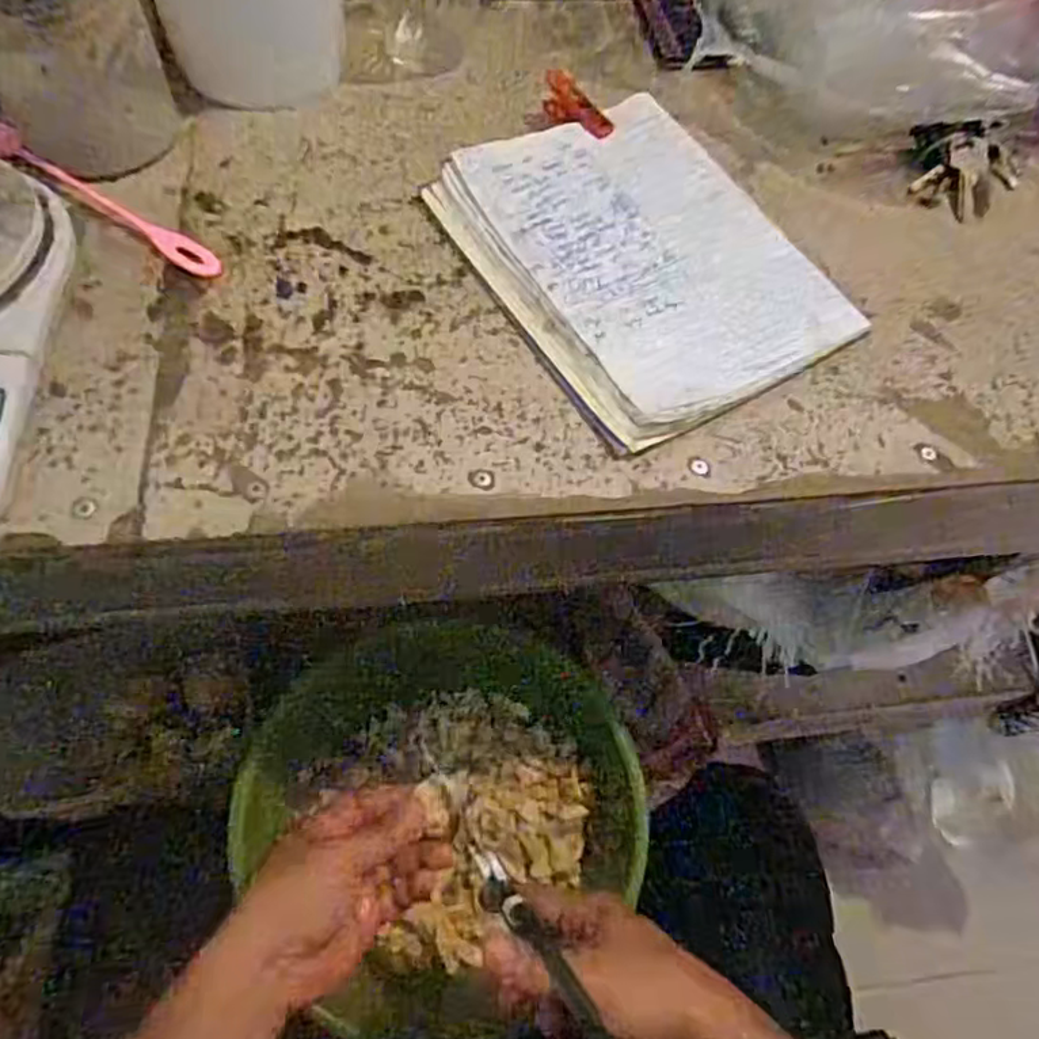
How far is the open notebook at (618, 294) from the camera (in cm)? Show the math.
Opposite edges: (528, 132), (749, 400)
True size ≈ 19.1 cm
Size in pixels = √((749 − 528)² + (400 − 132)²) = 347 px
Focal length ≈ 770 px
Distance from the camera = focal length × true size / size in pixels = 770 × 19.1 / 347 = 42.4 cm
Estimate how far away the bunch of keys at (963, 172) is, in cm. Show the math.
Opposite edges: (909, 183), (1019, 183)
True size ≈ 6.8 cm
Size in pixels = 1019 − 909 = 110 px
Distance from the camera = focal length × true size / size in pixels = 770 × 6.8 / 110 = 47.6 cm
